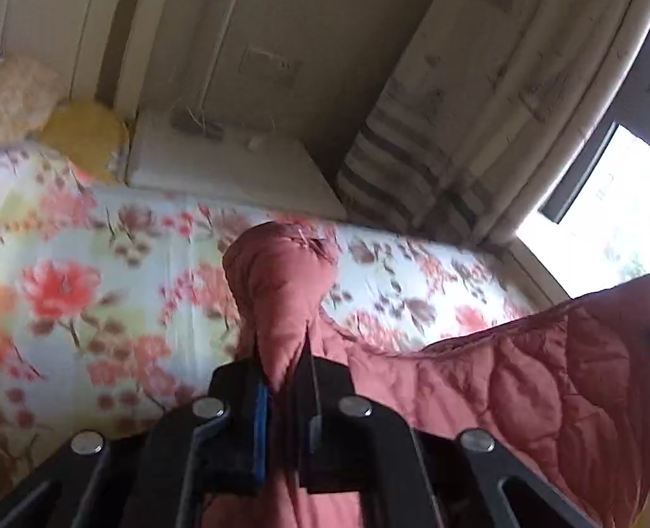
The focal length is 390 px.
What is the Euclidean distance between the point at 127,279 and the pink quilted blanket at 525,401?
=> The straight-line distance between the point at 127,279 and the pink quilted blanket at 525,401 is 338 millimetres.
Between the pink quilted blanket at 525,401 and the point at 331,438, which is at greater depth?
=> As for the pink quilted blanket at 525,401 and the point at 331,438, the farther away is the pink quilted blanket at 525,401.
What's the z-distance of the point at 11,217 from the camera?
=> Seen from the camera, the point at 11,217 lies at a depth of 285 millimetres.
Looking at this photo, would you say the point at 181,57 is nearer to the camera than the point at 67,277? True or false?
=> false
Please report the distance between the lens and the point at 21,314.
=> The estimated depth of the point at 21,314 from the camera is 246 millimetres.
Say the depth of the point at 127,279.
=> In this image, the depth of the point at 127,279 is roughly 333 millimetres.
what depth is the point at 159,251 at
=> In camera coordinates, the point at 159,251 has a depth of 379 millimetres.
